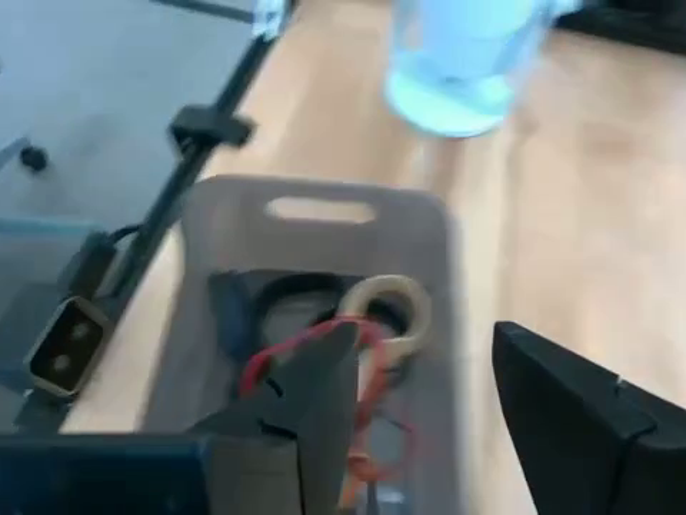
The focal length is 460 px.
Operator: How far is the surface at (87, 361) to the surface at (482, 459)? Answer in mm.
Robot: The distance is about 221 mm.
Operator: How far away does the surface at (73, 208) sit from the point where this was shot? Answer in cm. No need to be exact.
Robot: The depth is 130 cm.
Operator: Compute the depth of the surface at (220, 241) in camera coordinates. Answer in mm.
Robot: That's 283 mm.
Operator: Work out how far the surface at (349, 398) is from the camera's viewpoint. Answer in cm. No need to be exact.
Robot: I'd say 9 cm.
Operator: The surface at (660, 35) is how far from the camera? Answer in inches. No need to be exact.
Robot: Around 17 in.
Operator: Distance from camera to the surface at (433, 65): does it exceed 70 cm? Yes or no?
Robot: No.
